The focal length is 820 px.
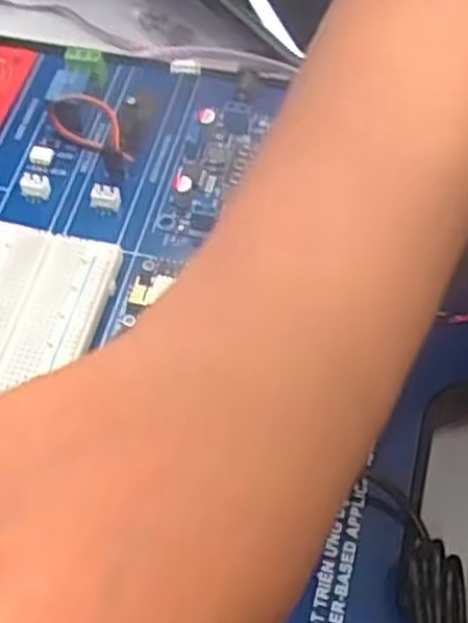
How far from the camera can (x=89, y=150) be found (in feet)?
1.156

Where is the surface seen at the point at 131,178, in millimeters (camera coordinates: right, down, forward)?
(-43, -55, 347)

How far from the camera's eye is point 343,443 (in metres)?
0.166

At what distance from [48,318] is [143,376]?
0.143 m

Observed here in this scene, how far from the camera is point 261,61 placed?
411 millimetres

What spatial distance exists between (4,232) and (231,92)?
116 mm

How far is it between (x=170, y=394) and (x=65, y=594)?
1.70 inches

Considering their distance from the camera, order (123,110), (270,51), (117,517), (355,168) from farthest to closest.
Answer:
(270,51)
(123,110)
(355,168)
(117,517)

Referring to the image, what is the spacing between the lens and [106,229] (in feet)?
1.104

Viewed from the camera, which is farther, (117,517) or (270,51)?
(270,51)

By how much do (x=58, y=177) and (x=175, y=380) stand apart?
8.10 inches

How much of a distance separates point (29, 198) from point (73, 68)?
65mm

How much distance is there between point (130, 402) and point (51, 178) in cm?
20.3

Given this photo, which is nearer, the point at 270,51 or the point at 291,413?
the point at 291,413

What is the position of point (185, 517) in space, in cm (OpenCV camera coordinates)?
(-1.0, 4.0, 15.6)

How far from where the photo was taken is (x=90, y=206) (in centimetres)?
33.9

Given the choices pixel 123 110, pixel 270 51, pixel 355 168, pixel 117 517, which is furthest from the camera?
pixel 270 51

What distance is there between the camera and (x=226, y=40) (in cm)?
42.7

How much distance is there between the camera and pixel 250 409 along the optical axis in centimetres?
16.1

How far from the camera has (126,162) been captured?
34.8cm

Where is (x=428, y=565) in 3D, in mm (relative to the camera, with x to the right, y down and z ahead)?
(60, 78, 249)

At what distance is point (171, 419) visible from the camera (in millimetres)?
160
